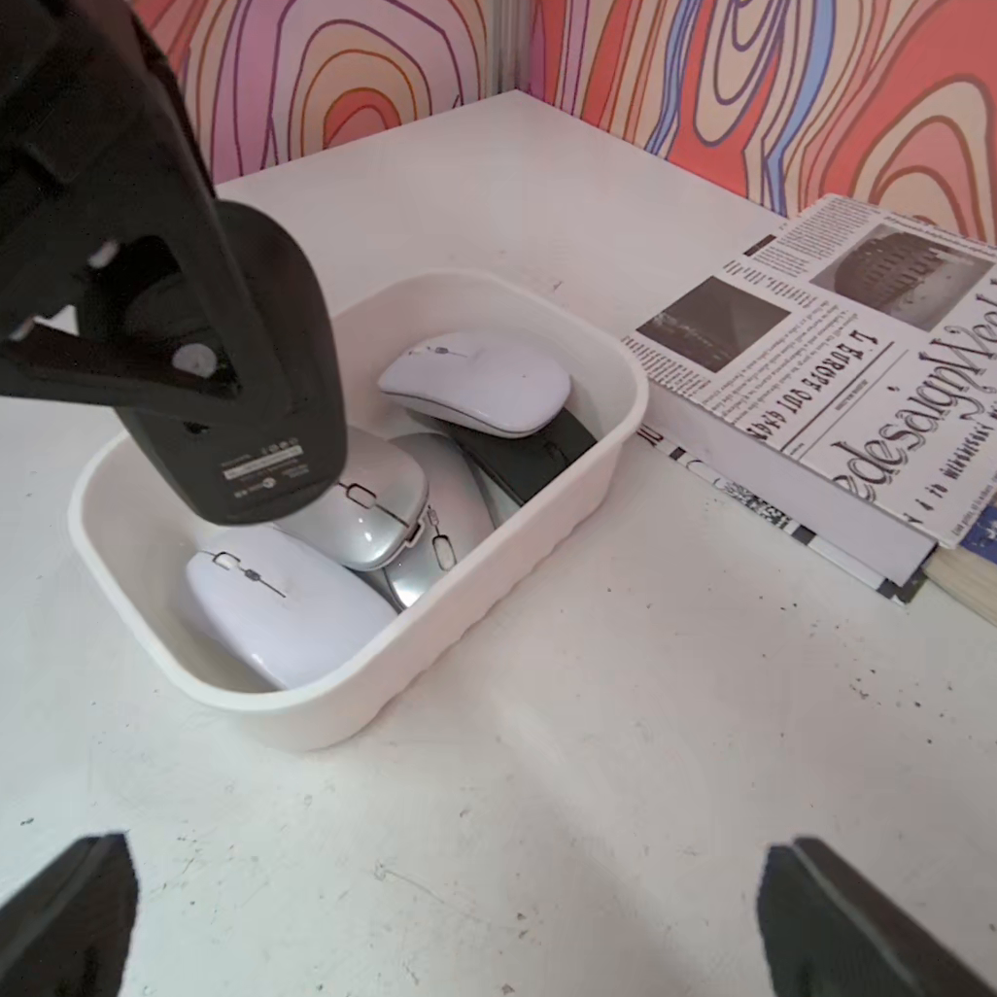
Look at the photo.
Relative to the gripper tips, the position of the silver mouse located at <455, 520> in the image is higher.
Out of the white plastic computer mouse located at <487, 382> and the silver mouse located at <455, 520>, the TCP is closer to the silver mouse.
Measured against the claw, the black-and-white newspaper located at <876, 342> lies right.
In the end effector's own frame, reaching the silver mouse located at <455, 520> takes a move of 0.005 m to the left, 0.057 m down and 0.212 m forward.
